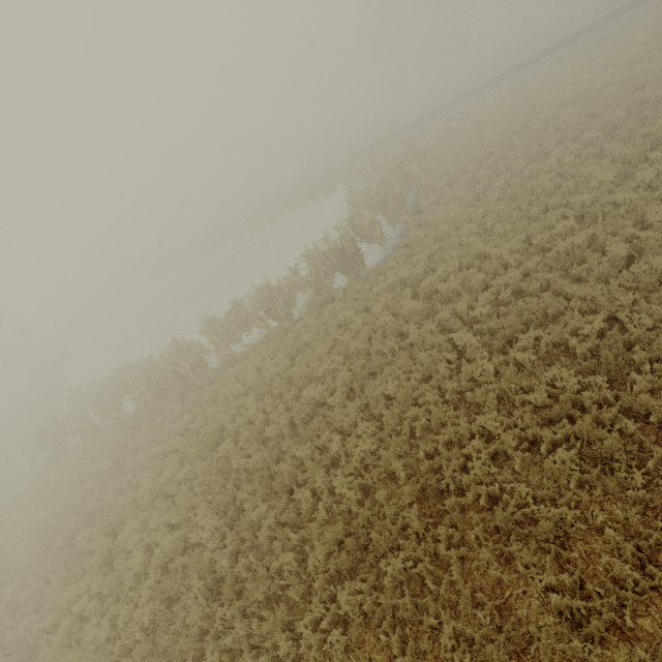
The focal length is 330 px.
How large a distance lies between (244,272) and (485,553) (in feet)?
88.5

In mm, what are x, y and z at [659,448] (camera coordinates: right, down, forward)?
(5221, 1866, 5262)

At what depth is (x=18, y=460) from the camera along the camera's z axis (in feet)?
72.6

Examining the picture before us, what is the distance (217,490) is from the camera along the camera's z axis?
32.5ft

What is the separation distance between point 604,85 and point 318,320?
730 inches

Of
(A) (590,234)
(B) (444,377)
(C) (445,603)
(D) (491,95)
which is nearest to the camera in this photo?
(C) (445,603)

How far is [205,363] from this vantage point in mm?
16531

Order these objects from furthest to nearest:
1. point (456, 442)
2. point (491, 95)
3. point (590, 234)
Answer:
1. point (491, 95)
2. point (590, 234)
3. point (456, 442)

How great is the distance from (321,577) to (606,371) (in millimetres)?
7082

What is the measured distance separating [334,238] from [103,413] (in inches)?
666

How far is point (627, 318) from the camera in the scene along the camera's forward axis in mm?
7262

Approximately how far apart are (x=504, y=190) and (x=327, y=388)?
10.7 metres

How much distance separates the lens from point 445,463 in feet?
22.1

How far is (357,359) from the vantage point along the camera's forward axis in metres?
10.9

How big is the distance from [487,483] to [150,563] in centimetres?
949

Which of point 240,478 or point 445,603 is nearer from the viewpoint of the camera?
point 445,603

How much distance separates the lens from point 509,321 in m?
8.41

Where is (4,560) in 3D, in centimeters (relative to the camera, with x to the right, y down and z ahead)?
(-1261, 885, 1279)

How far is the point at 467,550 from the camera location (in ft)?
19.4

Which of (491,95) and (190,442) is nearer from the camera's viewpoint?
(190,442)

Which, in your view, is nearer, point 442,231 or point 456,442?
point 456,442

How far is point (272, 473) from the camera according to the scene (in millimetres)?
9328
